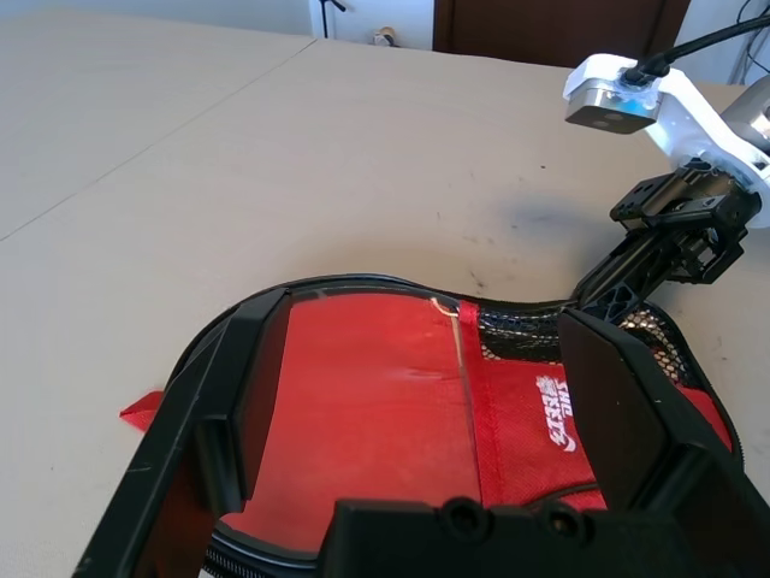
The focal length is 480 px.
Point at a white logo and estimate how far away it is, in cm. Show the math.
Location: (557, 406)
Edge pixels: (550, 377), (567, 450)
Size in the image = sqrt((567 - 550)^2 + (450 - 377)^2) = 75 px
True size ≈ 3.6 cm
Depth = focal length * true size / size in the image = 480 * 3.6 / 75 = 23.0 cm
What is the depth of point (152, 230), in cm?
35.9
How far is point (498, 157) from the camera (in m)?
0.421
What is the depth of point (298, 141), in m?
0.450
